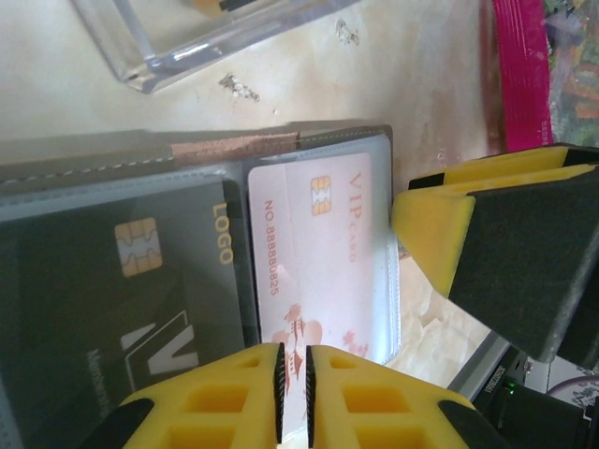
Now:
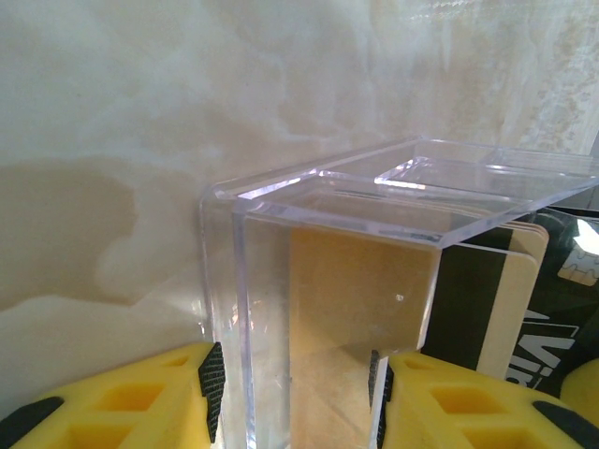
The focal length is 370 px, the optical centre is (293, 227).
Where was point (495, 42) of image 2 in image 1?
out of view
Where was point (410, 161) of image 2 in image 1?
out of view
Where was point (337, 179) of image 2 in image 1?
out of view
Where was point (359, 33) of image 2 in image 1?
out of view
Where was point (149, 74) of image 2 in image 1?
out of view
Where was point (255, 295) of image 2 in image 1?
out of view
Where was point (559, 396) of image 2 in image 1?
on the gripper
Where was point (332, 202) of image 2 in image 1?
out of view
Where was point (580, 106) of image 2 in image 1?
out of view
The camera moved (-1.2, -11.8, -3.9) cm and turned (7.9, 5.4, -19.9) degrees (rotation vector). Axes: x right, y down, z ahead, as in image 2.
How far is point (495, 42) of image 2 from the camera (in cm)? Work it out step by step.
Match in image 1: out of view, so can't triangulate
Depth ~ 16.5 cm
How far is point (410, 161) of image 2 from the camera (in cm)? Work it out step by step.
Match in image 1: out of view, so can't triangulate
Depth ~ 13.6 cm
